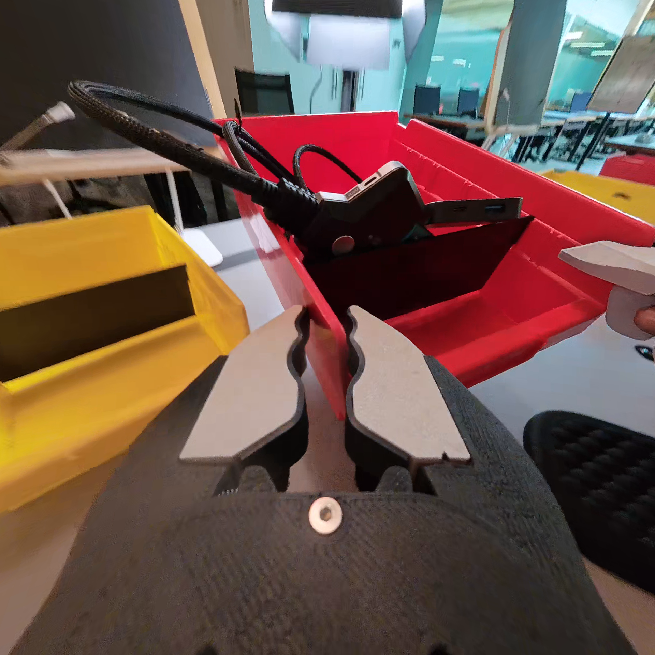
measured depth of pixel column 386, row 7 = 360 mm
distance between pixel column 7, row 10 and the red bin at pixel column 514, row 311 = 585 mm
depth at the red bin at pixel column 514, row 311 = 241 mm
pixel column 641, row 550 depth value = 186 mm
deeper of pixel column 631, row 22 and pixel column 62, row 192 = pixel column 631, row 22
